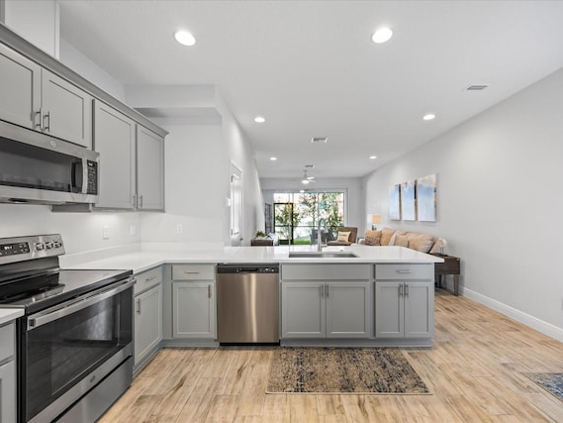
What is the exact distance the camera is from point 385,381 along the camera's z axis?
2.35m

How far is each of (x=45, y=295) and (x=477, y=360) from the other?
3.16 meters

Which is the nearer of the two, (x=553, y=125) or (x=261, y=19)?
(x=261, y=19)

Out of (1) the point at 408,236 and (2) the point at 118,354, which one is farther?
(1) the point at 408,236

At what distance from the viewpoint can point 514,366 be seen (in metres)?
2.56

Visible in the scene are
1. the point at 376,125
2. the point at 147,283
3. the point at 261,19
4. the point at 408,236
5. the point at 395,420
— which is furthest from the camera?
the point at 408,236

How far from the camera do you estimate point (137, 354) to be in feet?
8.23

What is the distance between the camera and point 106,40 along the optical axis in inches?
101

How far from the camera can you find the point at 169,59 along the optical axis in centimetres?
286

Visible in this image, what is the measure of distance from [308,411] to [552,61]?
3.65 meters

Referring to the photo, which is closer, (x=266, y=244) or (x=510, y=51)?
(x=510, y=51)

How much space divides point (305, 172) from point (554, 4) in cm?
836

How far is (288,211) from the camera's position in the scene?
11888 millimetres

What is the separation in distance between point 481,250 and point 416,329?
7.17 ft

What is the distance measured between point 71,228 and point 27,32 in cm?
138

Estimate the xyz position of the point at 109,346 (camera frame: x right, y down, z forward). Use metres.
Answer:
(-1.12, 0.88, 2.10)

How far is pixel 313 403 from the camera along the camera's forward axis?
2.11 meters

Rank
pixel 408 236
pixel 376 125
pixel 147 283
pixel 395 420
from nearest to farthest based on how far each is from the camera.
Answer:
pixel 395 420 < pixel 147 283 < pixel 376 125 < pixel 408 236

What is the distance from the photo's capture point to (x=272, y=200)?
1185 centimetres

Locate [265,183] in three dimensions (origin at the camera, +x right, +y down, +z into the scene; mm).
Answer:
(-574, -1029, 11792)

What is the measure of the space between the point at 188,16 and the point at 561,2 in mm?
2523

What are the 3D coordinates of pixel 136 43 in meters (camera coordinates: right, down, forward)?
(-1.17, -1.35, 2.59)

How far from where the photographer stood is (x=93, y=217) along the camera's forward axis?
9.41 feet
